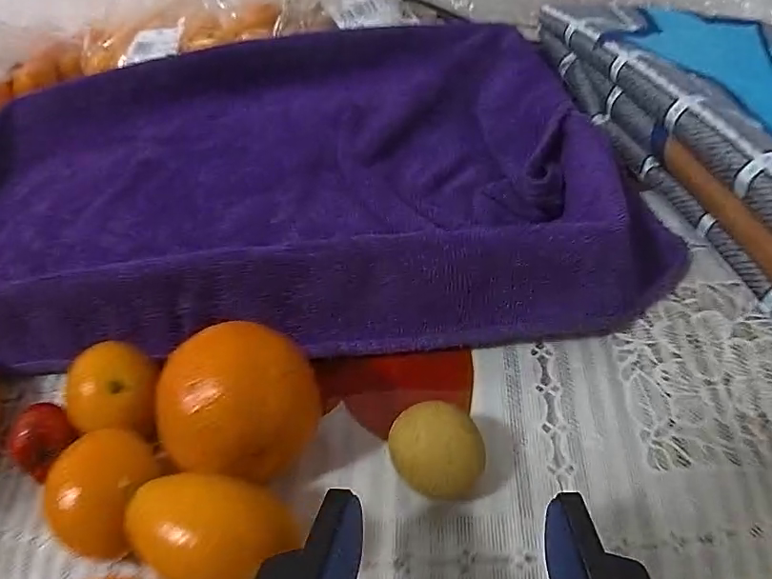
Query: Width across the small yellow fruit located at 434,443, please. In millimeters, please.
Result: About 26 mm across.
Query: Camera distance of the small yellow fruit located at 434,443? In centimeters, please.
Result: 14.3 cm, roughly.
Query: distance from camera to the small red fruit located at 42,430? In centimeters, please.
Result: It's roughly 14.0 cm from the lens.
